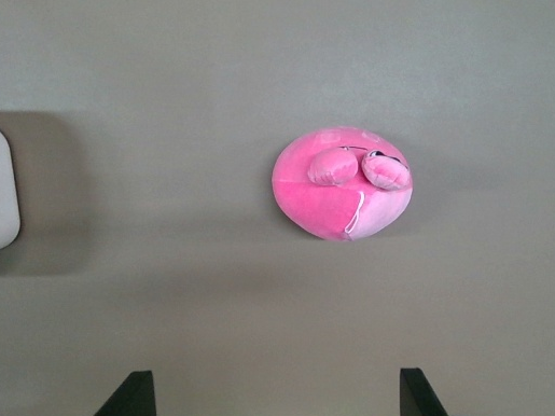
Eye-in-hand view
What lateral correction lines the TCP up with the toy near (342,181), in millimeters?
It's 54 mm right.
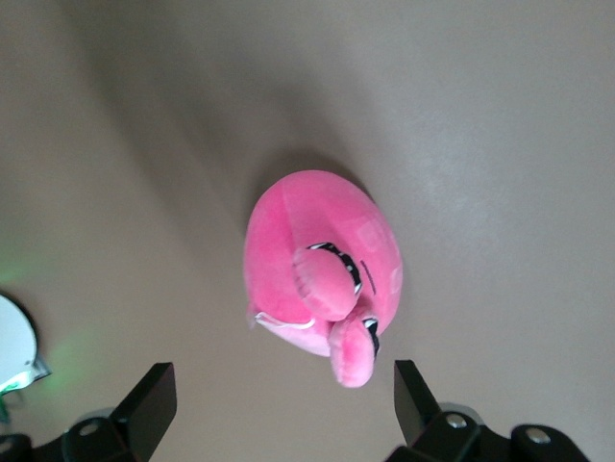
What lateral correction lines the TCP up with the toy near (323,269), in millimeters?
It's 21 mm right.
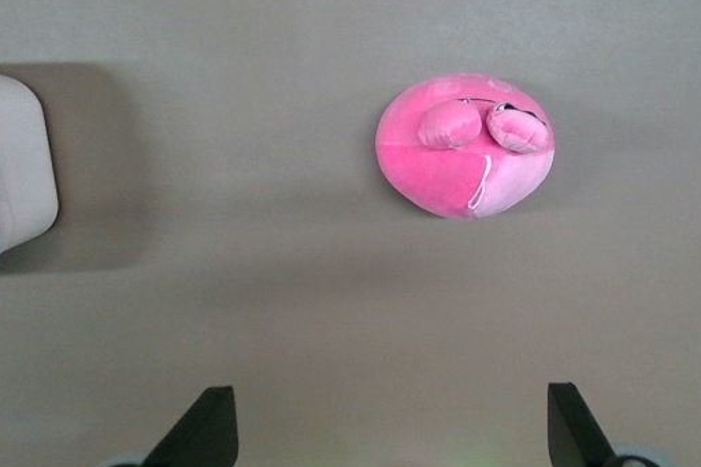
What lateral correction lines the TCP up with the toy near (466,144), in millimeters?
It's 49 mm right.
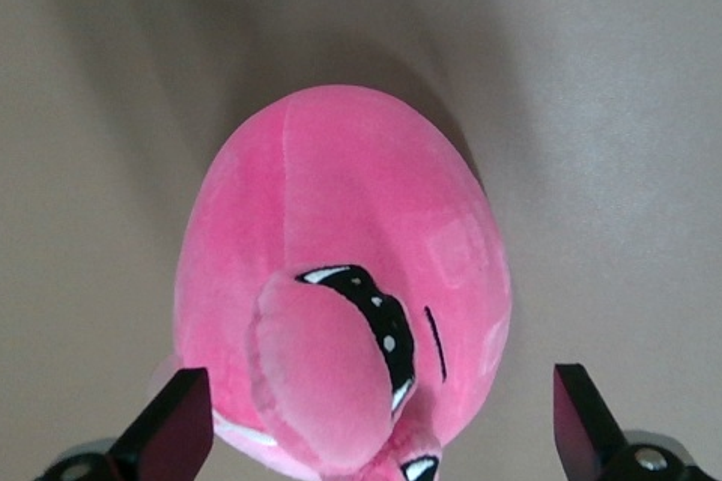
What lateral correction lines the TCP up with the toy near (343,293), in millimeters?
It's 12 mm left.
